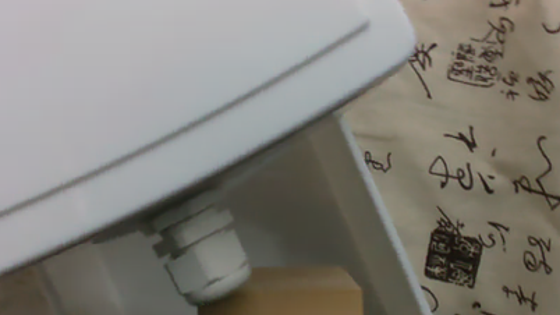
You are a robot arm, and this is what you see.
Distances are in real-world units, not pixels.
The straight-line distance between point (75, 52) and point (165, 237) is 6.7 centimetres.
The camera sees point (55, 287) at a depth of 28.3 centimetres.
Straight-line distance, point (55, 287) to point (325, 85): 17.1 centimetres.
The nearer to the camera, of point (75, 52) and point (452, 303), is point (75, 52).
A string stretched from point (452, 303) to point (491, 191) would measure 7.1 centimetres.
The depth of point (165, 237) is 21.0 centimetres.
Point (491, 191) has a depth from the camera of 37.5 centimetres.
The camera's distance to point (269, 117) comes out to 18.2 centimetres.
